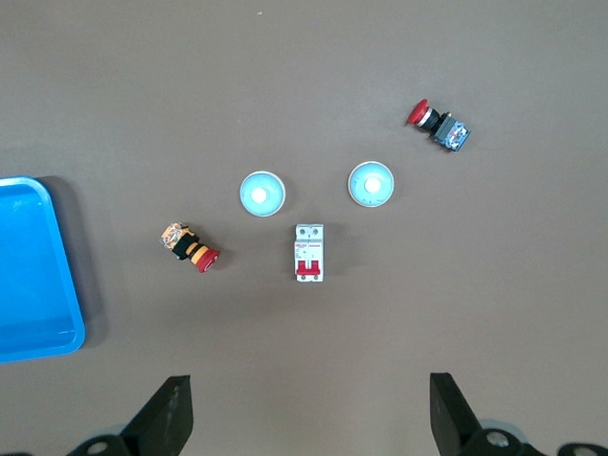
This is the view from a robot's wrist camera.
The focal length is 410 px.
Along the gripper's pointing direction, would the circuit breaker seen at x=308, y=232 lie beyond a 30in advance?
no
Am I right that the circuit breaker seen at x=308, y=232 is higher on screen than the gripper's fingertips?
yes
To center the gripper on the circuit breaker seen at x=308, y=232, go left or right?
left
